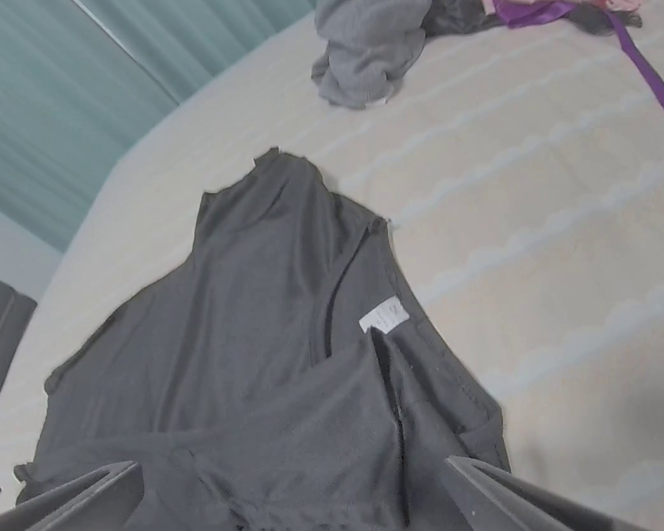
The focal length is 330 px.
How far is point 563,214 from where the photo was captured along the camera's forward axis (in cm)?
20.3

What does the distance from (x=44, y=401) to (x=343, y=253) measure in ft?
2.032

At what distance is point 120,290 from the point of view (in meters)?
0.479

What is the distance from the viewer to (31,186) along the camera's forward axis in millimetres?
1724

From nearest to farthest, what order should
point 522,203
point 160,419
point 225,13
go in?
point 522,203
point 160,419
point 225,13

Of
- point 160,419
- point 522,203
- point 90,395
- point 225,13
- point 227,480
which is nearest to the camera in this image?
point 227,480

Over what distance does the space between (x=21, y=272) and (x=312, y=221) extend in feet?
9.312

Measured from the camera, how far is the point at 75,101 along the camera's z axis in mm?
1406

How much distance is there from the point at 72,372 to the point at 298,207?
0.447 meters

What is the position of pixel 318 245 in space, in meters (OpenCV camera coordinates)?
(-0.011, -0.017, 0.284)

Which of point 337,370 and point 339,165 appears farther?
point 339,165

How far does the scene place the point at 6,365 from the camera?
4.625 feet

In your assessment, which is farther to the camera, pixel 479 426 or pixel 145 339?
pixel 145 339

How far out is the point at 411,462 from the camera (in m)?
0.157

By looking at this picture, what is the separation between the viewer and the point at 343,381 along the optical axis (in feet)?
0.675

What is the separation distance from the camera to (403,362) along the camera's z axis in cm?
19.6

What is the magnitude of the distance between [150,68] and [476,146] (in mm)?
1743

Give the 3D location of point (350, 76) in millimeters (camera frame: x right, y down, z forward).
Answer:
(27, -222, 366)

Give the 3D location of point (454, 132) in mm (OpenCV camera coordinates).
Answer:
(117, -126, 300)

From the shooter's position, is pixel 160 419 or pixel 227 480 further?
pixel 160 419

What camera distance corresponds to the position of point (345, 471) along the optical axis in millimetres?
167

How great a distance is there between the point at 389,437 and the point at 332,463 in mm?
37

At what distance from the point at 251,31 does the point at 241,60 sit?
1.120ft
